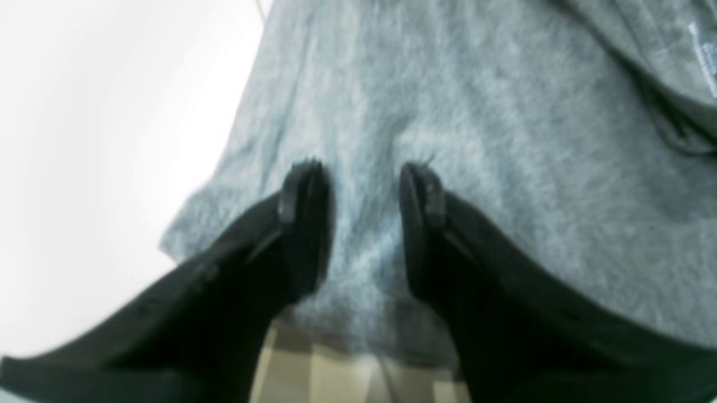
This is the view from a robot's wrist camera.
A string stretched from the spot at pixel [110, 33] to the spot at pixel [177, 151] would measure 8 centimetres.
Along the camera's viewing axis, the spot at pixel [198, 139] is 13 centimetres out.
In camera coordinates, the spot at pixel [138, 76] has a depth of 14 centimetres.
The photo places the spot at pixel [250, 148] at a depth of 12 centimetres.
